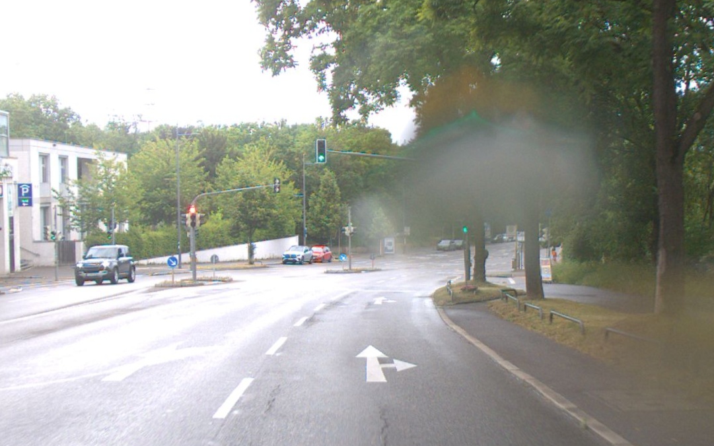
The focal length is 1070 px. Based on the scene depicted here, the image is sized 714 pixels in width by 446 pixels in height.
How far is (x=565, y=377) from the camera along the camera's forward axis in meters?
12.9

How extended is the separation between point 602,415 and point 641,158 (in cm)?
2486

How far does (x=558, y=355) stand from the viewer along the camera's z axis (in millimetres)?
15719

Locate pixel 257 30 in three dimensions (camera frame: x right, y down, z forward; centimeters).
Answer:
(-272, -504, 2938)

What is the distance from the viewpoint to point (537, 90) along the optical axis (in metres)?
25.8

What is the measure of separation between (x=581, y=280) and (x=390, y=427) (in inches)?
1305

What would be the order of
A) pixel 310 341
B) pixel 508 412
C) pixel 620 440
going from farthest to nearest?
pixel 310 341 → pixel 508 412 → pixel 620 440

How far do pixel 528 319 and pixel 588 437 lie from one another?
13.6 m

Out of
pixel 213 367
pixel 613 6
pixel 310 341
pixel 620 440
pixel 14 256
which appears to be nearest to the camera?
pixel 620 440

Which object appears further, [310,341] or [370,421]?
[310,341]

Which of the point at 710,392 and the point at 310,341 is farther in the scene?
the point at 310,341

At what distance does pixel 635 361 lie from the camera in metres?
13.9

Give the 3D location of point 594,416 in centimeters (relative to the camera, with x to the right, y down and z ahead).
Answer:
(220, 171, 978)

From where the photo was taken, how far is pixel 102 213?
77537 millimetres

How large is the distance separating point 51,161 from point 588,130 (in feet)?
180

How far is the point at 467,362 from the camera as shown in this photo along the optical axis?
15.4 metres

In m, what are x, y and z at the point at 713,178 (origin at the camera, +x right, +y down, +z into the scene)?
(13.76, -1.65, 41.00)

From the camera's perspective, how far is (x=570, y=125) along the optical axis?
2866 cm

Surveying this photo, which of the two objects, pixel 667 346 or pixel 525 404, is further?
pixel 667 346

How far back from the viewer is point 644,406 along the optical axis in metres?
10.2

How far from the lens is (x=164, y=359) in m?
15.5

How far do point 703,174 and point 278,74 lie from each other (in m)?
19.8

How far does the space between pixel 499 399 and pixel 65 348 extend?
8.62 m
